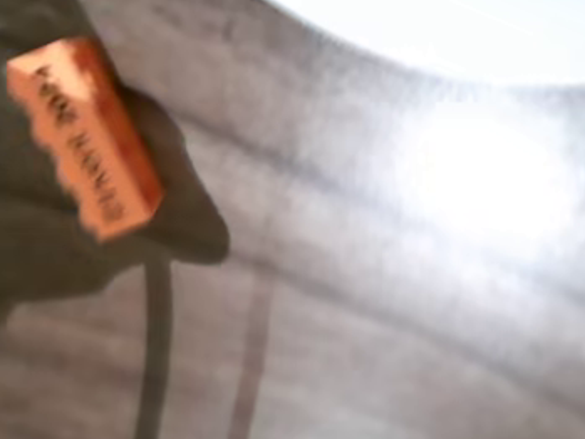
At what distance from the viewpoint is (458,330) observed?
0.149m

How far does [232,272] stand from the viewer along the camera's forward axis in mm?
138

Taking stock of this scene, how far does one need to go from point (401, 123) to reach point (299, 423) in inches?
3.16

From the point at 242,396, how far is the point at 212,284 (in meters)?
0.032

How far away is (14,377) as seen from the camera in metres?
0.137

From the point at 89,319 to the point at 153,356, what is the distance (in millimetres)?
18

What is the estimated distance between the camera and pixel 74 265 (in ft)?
0.433

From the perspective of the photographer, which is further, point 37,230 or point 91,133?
point 37,230

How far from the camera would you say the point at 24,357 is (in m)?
0.136

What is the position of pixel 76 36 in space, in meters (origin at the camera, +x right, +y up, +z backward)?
(-0.044, 0.037, -0.121)

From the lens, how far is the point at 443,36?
0.108 metres

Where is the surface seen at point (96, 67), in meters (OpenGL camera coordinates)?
(-0.037, 0.029, -0.113)

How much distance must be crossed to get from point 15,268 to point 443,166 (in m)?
0.101

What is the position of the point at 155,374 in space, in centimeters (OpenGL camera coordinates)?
(-3.4, -3.9, -14.1)

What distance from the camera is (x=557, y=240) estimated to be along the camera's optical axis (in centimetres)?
14.5

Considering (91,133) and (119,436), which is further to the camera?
(119,436)

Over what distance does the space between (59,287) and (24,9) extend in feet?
0.193

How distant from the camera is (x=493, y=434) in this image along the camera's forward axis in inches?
6.17

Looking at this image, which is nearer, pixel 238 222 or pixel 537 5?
pixel 537 5

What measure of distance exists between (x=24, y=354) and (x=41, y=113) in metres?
0.064

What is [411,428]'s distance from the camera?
15.4cm
